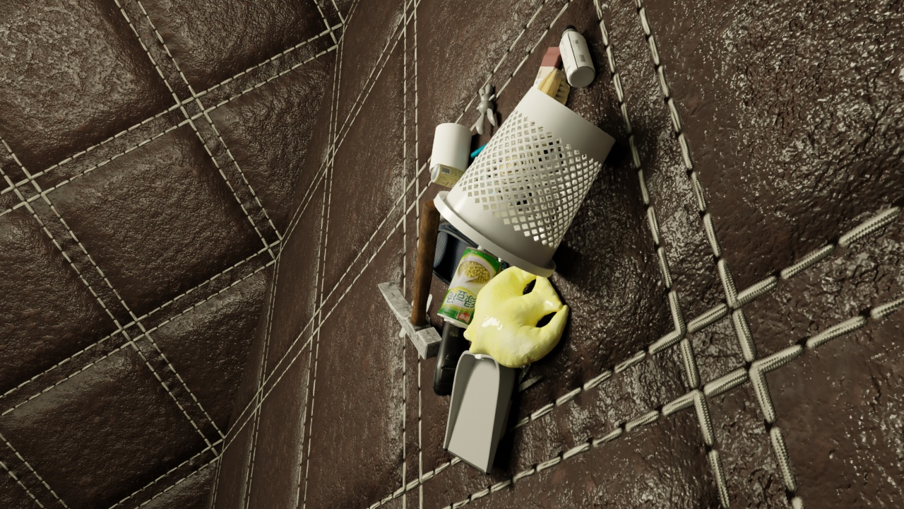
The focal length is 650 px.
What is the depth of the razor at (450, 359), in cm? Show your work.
Edge pixels: (457, 326), (442, 396)
Actual span across the view ≈ 12.3 cm
Span in the image = √((457 − 442)² + (396 − 326)²) = 72 px
Depth = focal length × actual span / span in the image = 650 × 12.3 / 72 = 111.0 cm
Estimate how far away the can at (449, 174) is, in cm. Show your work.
Edge pixels: (430, 169), (461, 177)
Actual span across the view ≈ 6.1 cm
Span in the image = √((461 − 430)² + (177 − 169)²) = 32 px
Depth = focal length × actual span / span in the image = 650 × 6.1 / 32 = 123.9 cm
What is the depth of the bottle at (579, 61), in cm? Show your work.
Edge pixels: (567, 28), (585, 87)
Actual span across the view ≈ 9.3 cm
Span in the image = √((585 − 567)² + (87 − 28)²) = 62 px
Depth = focal length × actual span / span in the image = 650 × 9.3 / 62 = 97.5 cm
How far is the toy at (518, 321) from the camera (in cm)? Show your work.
Edge pixels: (535, 275), (502, 365)
Actual span across the view ≈ 13.8 cm
Span in the image = √((535 − 502)² + (365 − 275)²) = 96 px
Depth = focal length × actual span / span in the image = 650 × 13.8 / 96 = 93.4 cm
